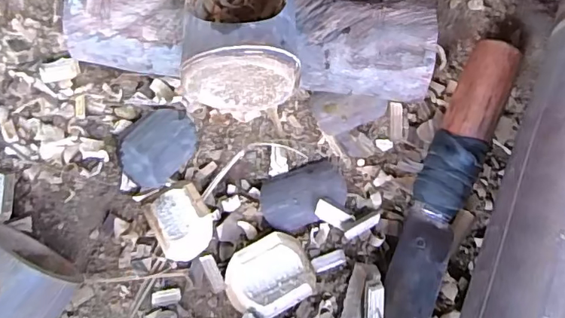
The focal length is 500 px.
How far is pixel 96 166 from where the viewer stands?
1.260 feet

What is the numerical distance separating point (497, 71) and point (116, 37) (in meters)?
0.279

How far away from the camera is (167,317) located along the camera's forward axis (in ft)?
1.182

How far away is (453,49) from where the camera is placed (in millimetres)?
398

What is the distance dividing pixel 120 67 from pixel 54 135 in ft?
0.238

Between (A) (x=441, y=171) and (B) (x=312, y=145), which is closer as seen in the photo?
(A) (x=441, y=171)

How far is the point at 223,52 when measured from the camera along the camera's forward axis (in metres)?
0.279

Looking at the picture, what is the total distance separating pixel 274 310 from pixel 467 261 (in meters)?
0.143

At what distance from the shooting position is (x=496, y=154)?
1.260ft

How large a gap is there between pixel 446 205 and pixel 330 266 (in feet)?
0.305

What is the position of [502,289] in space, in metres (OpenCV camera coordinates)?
(0.128, 0.075, 0.299)

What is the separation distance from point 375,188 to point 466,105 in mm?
91

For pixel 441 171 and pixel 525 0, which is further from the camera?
pixel 525 0

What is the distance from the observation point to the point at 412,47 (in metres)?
0.346

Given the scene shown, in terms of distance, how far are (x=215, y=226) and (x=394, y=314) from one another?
0.453 feet

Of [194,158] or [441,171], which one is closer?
[441,171]

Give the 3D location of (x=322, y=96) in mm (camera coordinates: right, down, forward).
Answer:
(31, -49, 386)

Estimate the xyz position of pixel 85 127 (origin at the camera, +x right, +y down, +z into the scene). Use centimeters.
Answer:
(-15.2, -2.5, 38.9)

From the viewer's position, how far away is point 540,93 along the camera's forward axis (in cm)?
32.8

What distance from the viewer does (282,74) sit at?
0.962 ft

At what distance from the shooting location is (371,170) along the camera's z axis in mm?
385
